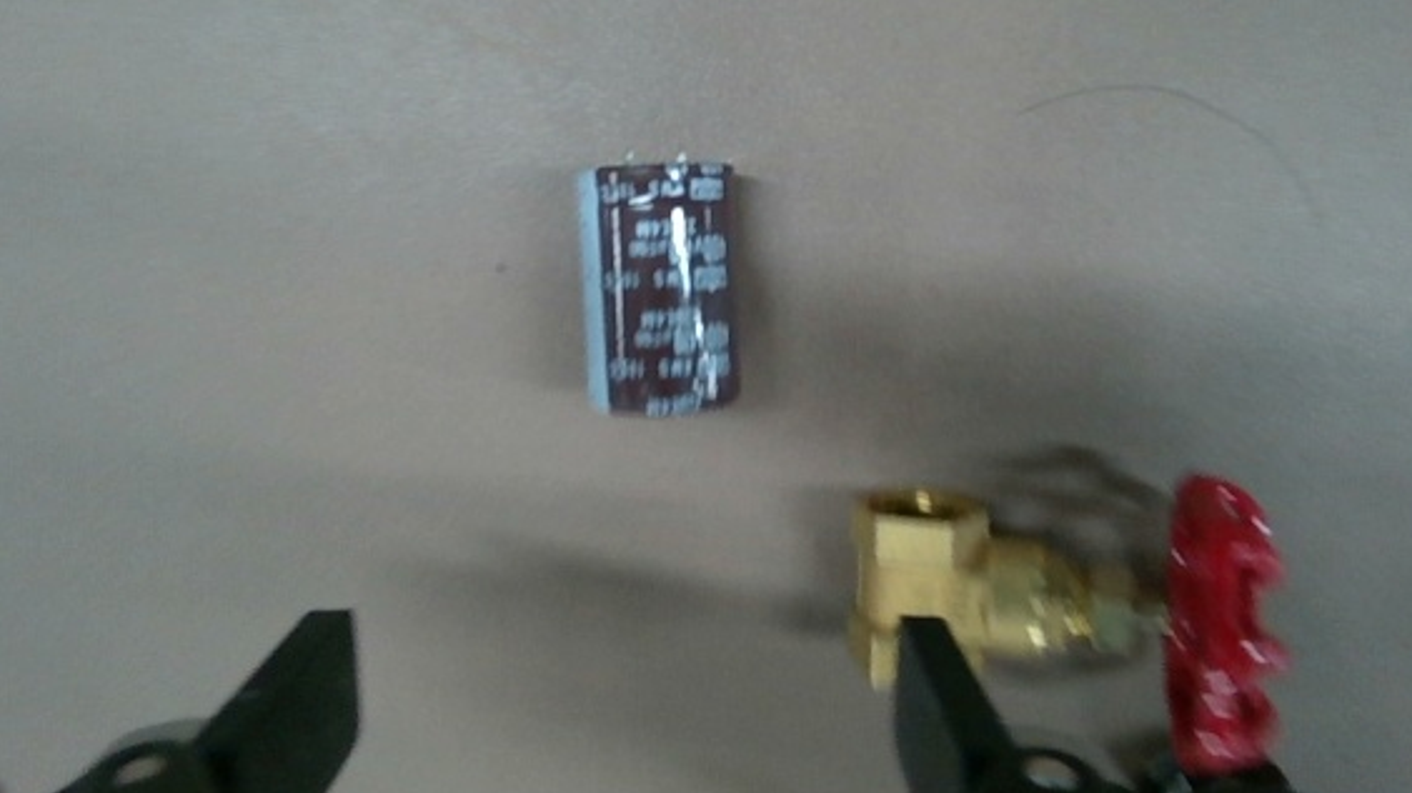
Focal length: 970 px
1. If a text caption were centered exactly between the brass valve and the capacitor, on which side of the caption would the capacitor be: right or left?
left
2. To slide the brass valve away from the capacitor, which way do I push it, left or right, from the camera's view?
right
